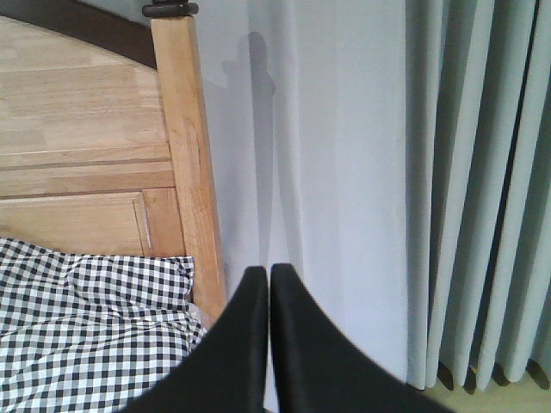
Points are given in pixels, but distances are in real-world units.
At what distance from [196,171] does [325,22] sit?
0.367 m

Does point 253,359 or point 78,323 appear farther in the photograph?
point 78,323

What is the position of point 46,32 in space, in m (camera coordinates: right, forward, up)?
(-0.363, 0.706, 0.255)

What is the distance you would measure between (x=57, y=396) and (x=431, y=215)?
851mm

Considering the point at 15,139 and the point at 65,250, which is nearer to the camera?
the point at 15,139

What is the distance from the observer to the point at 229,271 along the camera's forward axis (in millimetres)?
944

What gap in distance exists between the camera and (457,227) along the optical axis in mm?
1026

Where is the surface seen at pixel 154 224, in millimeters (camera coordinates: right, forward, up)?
(-217, 821, -71)

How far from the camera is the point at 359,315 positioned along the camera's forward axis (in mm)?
967

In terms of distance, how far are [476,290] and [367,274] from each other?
35.2 cm

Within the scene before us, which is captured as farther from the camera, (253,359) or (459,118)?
(459,118)

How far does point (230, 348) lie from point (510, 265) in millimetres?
1157

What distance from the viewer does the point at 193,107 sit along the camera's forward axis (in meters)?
0.735

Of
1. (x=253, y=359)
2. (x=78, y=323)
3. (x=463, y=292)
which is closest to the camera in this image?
(x=253, y=359)

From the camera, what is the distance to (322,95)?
0.837m

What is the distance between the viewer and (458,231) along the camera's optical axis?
1031mm

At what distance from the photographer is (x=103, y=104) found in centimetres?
74.4

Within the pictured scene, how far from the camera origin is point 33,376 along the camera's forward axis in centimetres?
61.8

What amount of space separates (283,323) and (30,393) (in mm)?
668

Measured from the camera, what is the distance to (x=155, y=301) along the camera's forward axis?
0.799 metres

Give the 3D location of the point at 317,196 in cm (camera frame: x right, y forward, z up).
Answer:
(10.3, 87.9, -1.9)

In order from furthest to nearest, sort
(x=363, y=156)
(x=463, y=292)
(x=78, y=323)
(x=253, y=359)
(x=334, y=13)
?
(x=463, y=292) > (x=363, y=156) > (x=334, y=13) > (x=78, y=323) > (x=253, y=359)

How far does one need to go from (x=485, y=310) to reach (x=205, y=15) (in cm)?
101.2
